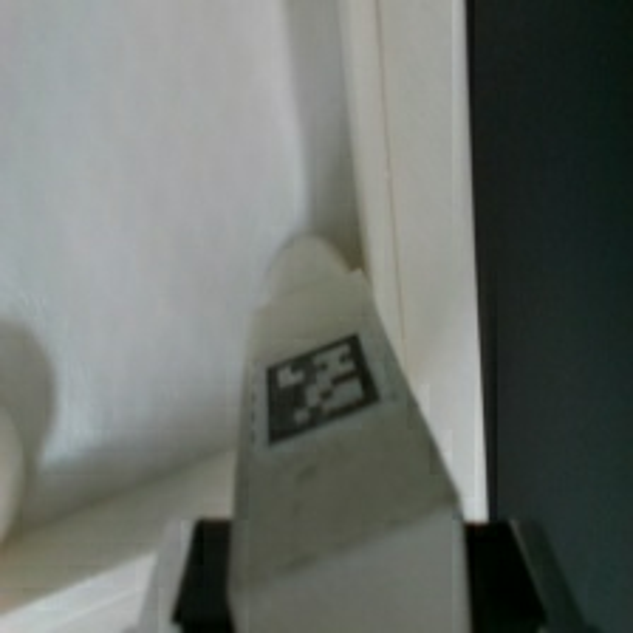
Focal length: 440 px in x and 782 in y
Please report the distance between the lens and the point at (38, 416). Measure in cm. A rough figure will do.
15 cm
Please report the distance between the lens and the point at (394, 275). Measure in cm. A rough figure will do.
12 cm
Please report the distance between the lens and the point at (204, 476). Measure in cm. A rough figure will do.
15 cm
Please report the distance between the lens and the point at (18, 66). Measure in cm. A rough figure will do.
13 cm
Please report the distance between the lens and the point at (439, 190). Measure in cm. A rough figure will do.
12 cm
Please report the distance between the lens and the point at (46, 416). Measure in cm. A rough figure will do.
15 cm
